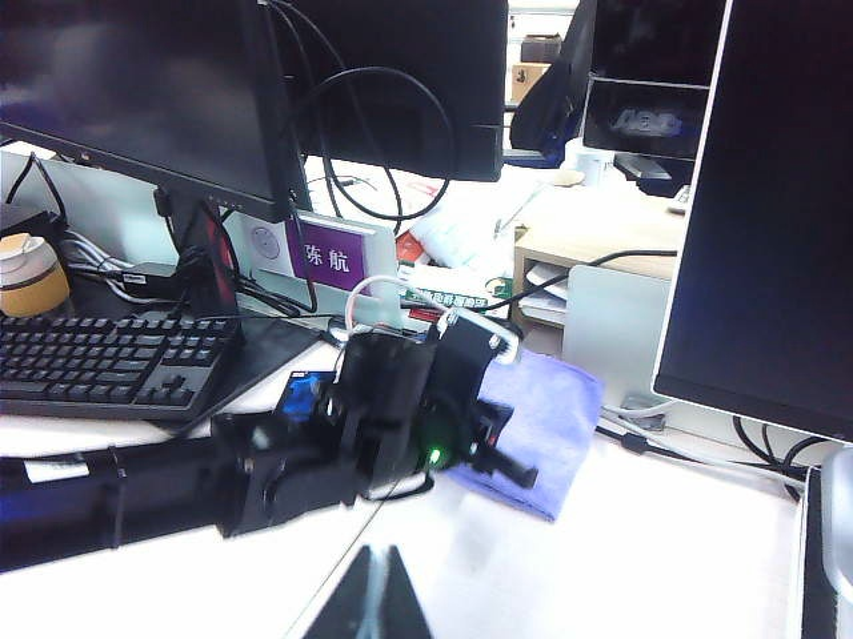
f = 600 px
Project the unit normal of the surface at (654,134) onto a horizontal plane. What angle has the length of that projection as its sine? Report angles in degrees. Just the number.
90
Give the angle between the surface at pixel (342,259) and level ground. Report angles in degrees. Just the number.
85
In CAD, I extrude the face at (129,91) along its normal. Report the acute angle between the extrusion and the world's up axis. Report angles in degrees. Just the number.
89
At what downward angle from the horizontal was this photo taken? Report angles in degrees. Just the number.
34
